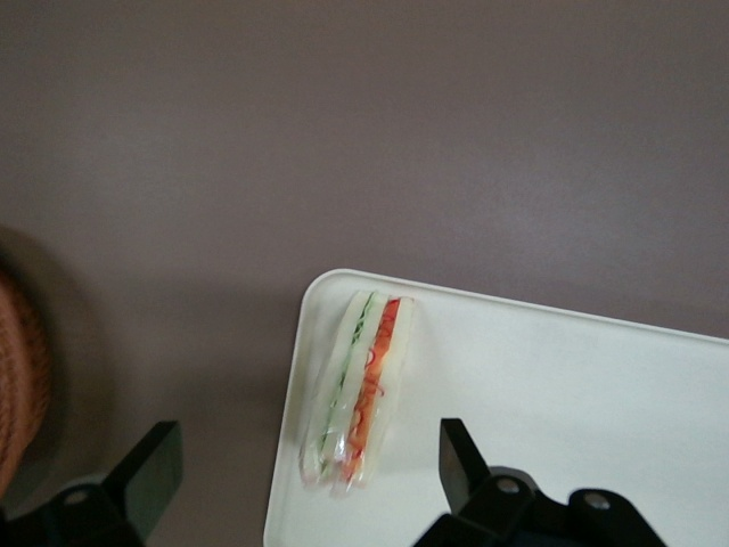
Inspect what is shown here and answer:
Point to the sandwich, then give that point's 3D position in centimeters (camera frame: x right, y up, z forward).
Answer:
(359, 381), at (-0.6, -7.4, 32.3)

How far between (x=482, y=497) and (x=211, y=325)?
1.056 ft

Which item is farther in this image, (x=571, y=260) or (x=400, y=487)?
(x=400, y=487)

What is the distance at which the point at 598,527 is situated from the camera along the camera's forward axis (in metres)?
0.09

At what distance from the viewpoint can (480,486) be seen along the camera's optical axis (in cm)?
10.9

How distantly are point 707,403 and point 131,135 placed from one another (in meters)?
0.52

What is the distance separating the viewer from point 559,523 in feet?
0.32

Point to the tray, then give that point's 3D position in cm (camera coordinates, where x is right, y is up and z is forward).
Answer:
[547,388], at (14.2, -8.6, 34.9)

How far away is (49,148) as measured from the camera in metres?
0.39

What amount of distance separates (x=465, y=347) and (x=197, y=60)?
0.33 metres

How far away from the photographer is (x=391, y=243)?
359 millimetres

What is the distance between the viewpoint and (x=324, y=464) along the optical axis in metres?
0.31

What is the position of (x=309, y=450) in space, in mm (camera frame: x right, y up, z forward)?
(-42, -124, 318)

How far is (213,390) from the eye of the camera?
383 mm

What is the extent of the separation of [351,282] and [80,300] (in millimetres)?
244

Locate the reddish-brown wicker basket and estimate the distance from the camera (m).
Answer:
(17, 376), 0.335 m

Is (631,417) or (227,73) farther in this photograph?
(227,73)

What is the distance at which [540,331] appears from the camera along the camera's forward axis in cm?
34.8

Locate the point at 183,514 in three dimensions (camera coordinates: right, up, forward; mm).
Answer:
(-164, -210, 392)
